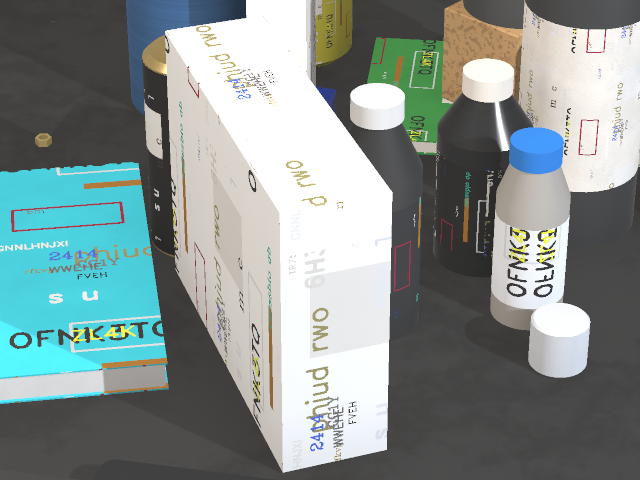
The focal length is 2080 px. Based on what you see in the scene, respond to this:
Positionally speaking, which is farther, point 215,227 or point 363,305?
point 215,227

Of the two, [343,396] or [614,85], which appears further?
[614,85]

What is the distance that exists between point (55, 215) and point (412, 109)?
0.887 ft

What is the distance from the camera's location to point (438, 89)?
4.705 feet

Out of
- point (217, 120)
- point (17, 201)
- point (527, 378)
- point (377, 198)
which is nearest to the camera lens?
point (377, 198)

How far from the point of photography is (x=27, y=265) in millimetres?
1234

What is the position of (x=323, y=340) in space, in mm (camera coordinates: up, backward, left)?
(-51, -1060, -2)

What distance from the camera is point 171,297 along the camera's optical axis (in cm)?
123.8

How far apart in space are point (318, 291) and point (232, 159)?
89mm

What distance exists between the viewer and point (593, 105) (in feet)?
4.035

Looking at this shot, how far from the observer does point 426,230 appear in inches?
51.20

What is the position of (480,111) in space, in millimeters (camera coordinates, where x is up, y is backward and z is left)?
(75, -1209, -93)

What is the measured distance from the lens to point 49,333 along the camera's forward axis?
1175mm

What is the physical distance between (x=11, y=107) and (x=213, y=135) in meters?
0.362

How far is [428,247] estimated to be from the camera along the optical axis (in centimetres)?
128.4

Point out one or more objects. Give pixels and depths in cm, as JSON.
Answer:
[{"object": "bottle", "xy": [473, 166], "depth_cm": 121.5}, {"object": "cylinder", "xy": [559, 340], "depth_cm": 115.4}]

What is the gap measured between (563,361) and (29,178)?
0.373 meters

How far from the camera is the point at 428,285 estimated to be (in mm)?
1248
